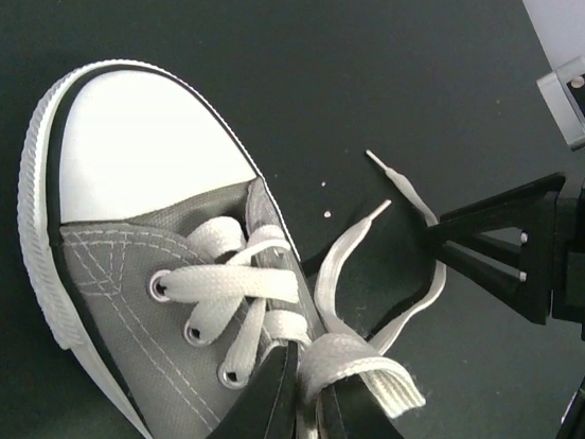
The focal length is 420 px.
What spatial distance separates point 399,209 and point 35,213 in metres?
0.20

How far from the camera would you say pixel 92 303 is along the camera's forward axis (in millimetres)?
115

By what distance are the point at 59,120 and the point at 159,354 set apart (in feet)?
0.24

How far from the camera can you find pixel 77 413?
135 mm

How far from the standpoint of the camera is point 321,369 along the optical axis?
7.9 centimetres

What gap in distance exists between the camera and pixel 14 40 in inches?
6.10

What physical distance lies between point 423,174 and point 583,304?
0.14 meters

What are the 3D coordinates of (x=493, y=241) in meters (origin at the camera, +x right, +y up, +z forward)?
(0.128, -0.014, 0.260)

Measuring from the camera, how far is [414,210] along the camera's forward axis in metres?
0.28

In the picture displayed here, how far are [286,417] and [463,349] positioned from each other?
0.23 m

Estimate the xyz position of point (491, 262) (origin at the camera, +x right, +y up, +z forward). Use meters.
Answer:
(0.152, -0.033, 0.312)

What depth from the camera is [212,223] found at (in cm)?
12.2

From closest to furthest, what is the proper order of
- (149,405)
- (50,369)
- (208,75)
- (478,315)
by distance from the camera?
(149,405) < (50,369) < (208,75) < (478,315)

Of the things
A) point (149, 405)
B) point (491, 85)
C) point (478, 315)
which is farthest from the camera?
point (491, 85)

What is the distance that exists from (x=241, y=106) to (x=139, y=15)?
6.0 centimetres

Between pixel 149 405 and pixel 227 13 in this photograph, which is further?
pixel 227 13

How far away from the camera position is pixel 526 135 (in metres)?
0.43

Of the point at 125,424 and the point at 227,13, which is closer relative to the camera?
the point at 125,424

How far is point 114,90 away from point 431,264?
0.705 feet

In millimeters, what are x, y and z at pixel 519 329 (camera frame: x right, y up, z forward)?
(178, -86, 317)

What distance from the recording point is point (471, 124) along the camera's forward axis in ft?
1.18

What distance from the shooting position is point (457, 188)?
0.32 m

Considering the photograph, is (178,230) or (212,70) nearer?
(178,230)
